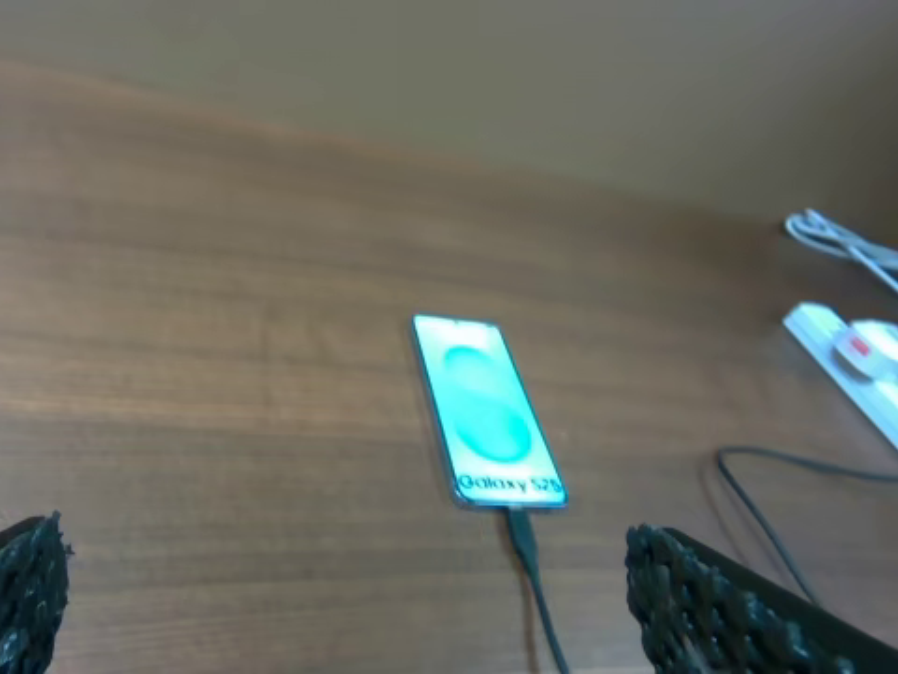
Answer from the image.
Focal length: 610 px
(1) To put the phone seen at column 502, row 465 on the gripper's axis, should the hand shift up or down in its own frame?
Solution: It's down in the gripper's frame.
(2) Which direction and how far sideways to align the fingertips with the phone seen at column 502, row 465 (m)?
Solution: 0.082 metres right or so.
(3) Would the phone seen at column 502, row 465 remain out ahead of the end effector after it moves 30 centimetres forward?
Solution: Nope.
